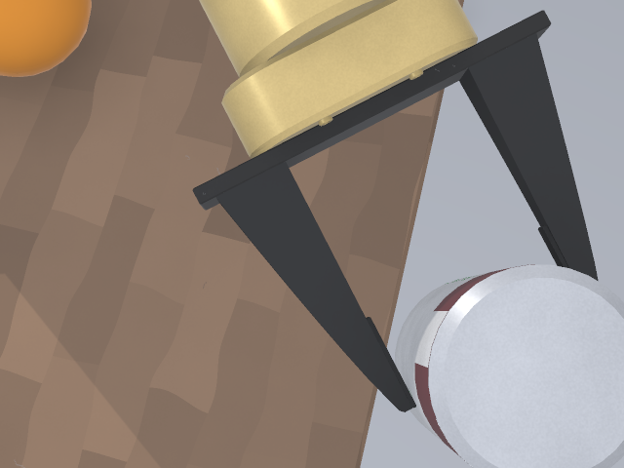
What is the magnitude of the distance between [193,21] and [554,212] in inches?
9.43

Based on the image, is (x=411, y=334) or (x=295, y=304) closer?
(x=411, y=334)

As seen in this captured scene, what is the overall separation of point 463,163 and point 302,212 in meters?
1.00

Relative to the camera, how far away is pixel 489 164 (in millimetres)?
1375

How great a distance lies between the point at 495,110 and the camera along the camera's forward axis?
0.39 metres

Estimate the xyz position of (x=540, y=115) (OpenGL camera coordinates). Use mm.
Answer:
(78, 40, -395)

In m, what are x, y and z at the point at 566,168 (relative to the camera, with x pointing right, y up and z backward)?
(0.087, 0.022, -0.396)

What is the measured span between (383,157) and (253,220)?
0.16m

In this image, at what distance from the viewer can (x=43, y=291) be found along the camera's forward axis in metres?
0.51

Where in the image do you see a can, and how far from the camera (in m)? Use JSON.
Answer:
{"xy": [519, 368], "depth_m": 0.336}

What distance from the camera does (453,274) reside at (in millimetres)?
1318

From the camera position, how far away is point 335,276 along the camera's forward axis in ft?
1.28

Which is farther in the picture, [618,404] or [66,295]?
[66,295]

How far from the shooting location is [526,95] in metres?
0.39

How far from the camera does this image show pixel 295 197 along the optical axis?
390mm

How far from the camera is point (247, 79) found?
0.38m

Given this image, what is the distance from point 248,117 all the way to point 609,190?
41.19 inches

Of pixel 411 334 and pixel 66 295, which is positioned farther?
pixel 66 295
